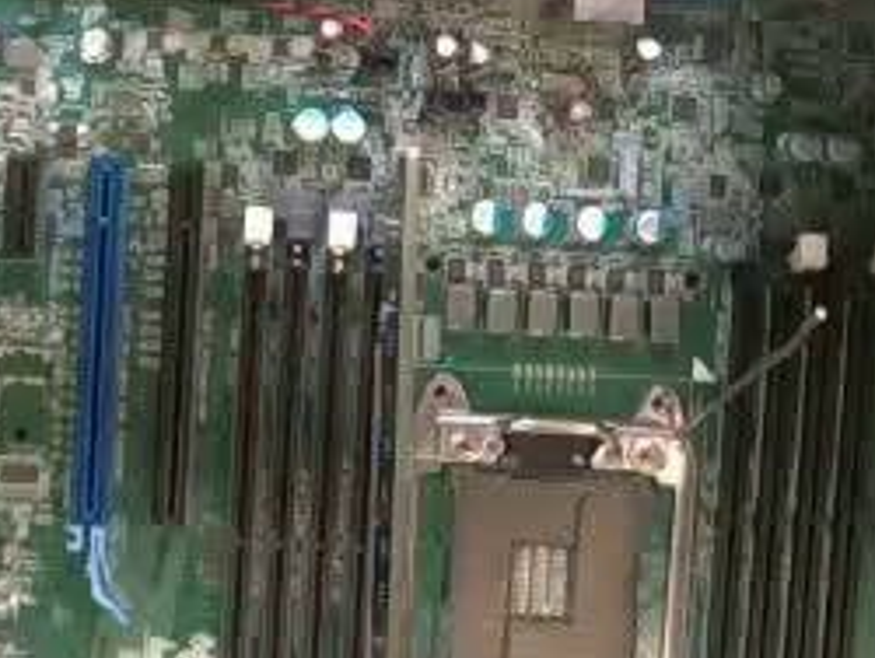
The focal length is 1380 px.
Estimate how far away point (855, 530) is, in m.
0.351
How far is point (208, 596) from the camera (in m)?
0.352
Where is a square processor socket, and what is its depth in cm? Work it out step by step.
Pixel: (544, 593)
Edges: (448, 575), (636, 584)
Apparent size = √((636 - 448)² + (584 - 575)²) = 188 px
Real size ≈ 4.9 cm
Distance = focal length × real size / apparent size = 1380 × 4.9 / 188 = 36.0 cm
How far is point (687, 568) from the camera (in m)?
0.354
